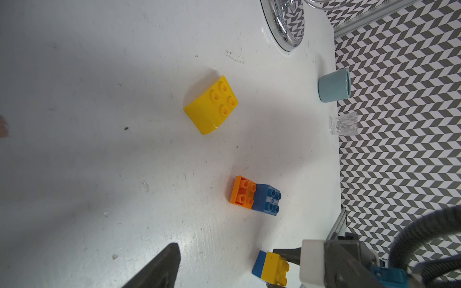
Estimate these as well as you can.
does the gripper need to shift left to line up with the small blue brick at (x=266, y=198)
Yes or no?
No

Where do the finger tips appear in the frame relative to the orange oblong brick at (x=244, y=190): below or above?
Below

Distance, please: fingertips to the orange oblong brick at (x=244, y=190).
105 mm

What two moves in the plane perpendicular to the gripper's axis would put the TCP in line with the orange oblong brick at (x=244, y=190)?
2 mm right; 41 mm down

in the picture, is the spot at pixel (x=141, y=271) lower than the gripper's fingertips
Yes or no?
Yes

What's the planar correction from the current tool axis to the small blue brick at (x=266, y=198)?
31 mm right; 52 mm down

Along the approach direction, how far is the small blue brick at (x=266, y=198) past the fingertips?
95 mm

